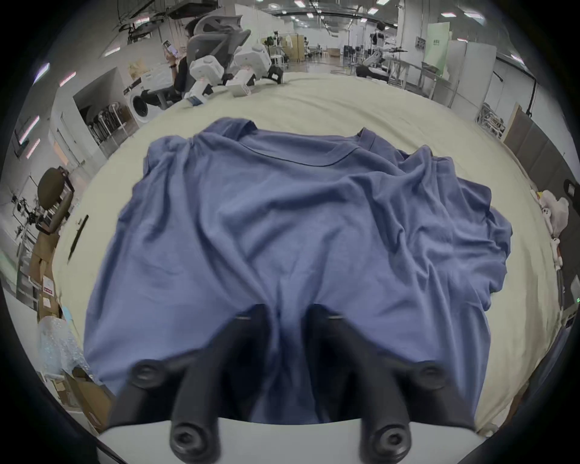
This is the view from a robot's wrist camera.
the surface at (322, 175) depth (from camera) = 17.3cm.
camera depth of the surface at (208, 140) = 20.7cm.
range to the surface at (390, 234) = 13.5cm.
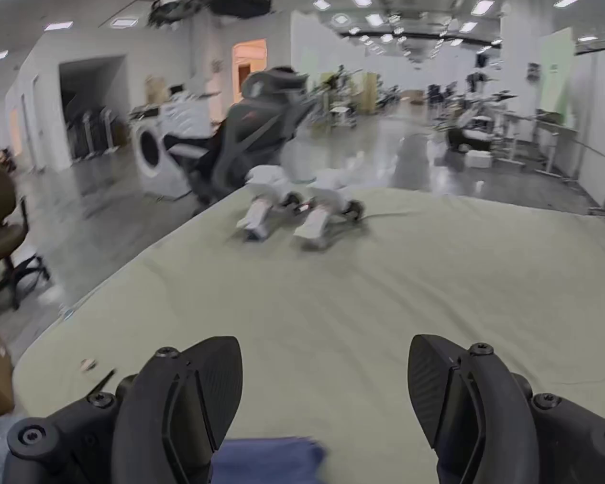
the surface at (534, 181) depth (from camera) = 240.0cm.
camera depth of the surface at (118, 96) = 511.9cm.
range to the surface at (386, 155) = 339.3cm.
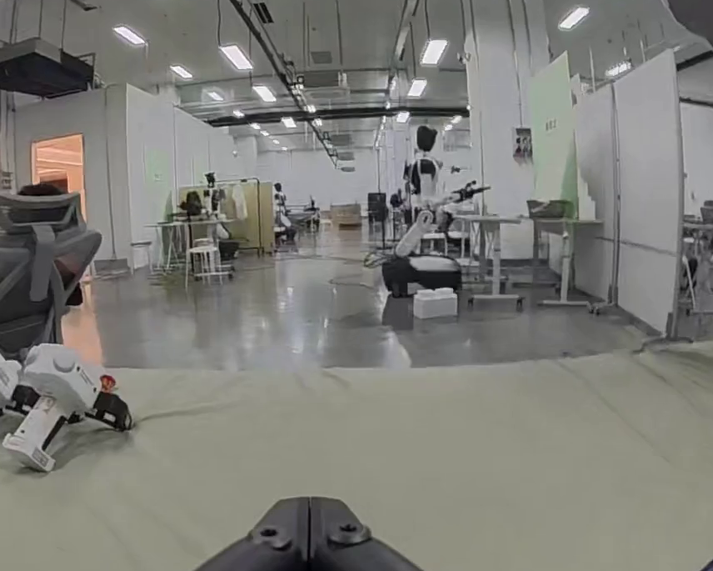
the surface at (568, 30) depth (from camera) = 618.1cm.
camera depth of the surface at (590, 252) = 379.1cm.
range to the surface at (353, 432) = 73.5cm.
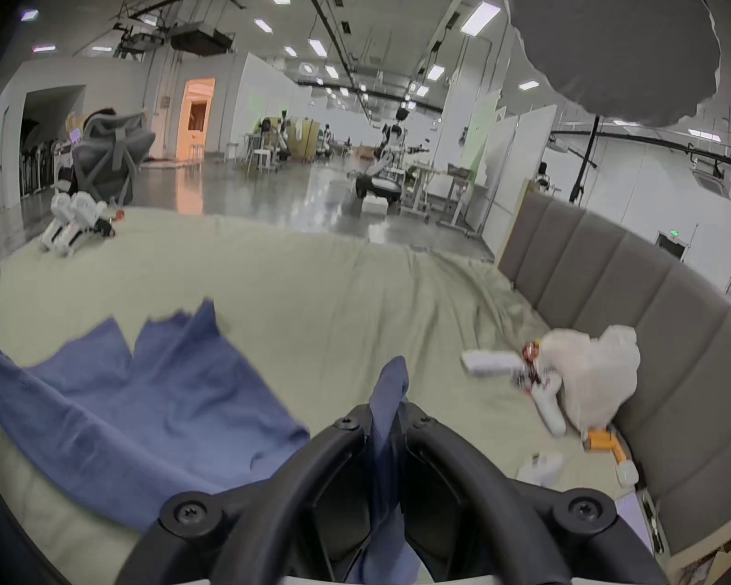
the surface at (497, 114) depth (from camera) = 293.0cm.
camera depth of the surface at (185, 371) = 31.9cm.
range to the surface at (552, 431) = 32.9cm.
